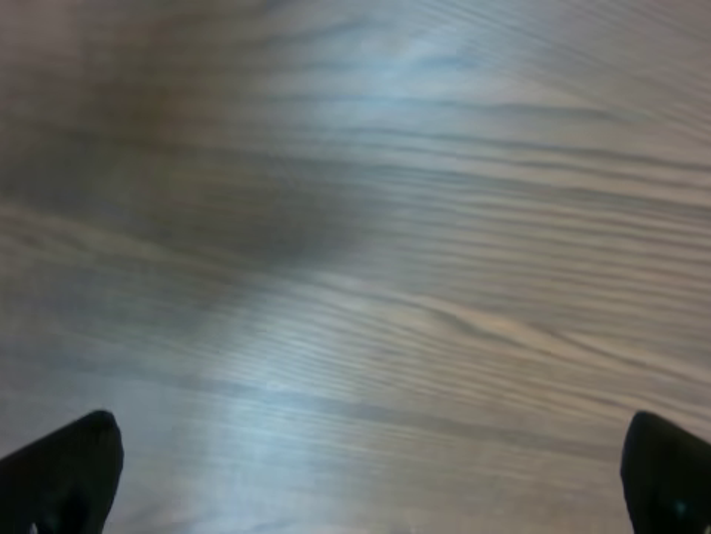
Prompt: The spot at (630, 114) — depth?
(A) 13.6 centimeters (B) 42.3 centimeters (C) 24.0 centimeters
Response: (C)

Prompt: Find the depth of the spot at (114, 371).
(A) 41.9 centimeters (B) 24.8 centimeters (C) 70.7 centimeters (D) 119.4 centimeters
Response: (B)

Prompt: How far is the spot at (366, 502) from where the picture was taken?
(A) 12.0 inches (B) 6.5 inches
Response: (A)

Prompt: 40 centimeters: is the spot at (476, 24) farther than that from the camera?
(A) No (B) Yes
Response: (A)

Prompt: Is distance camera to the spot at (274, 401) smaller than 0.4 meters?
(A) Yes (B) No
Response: (A)

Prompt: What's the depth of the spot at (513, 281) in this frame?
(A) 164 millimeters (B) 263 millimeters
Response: (B)

